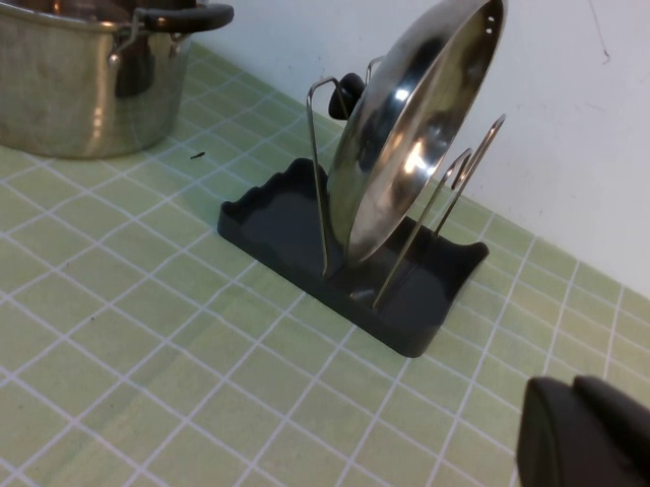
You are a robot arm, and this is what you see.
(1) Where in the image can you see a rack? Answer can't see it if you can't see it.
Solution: 345,264
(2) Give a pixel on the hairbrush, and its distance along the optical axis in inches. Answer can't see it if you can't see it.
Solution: can't see it
